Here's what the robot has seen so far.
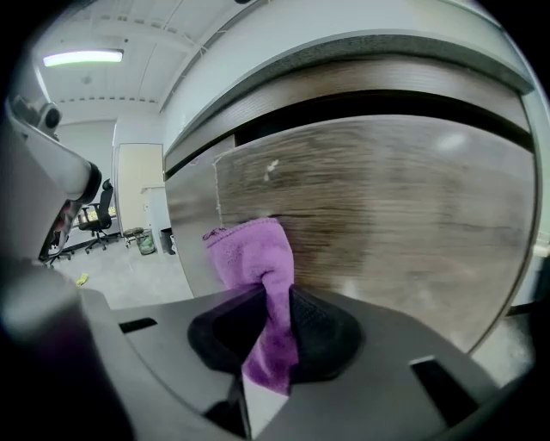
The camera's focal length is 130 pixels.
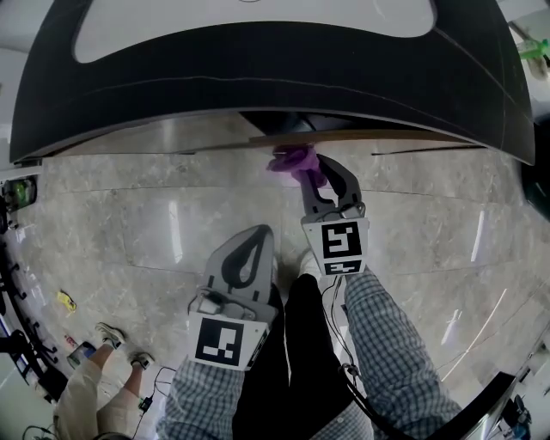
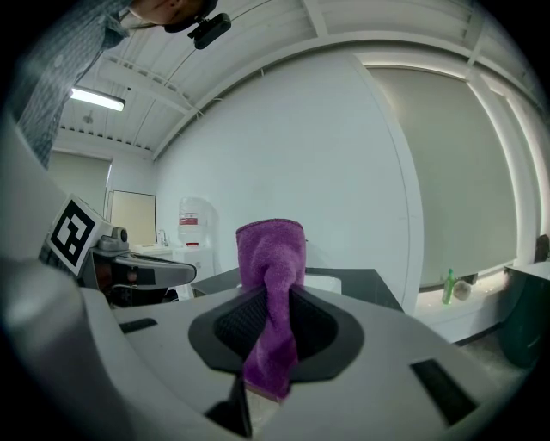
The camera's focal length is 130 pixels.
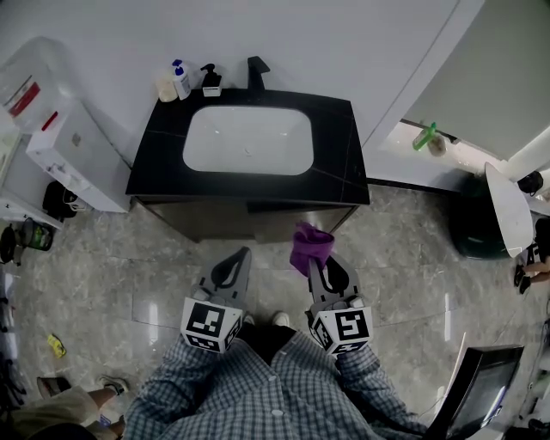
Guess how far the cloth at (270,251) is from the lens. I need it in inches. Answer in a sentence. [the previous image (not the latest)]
The distance from the camera to the cloth at (270,251) comes out to 4.0 inches.
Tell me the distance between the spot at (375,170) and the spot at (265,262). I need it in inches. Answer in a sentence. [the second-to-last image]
The spot at (375,170) and the spot at (265,262) are 34.3 inches apart.
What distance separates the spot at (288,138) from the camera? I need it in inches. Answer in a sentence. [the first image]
The distance from the camera to the spot at (288,138) comes out to 3.6 inches.
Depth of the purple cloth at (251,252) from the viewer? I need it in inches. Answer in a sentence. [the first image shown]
Seen from the camera, the purple cloth at (251,252) lies at a depth of 4.1 inches.
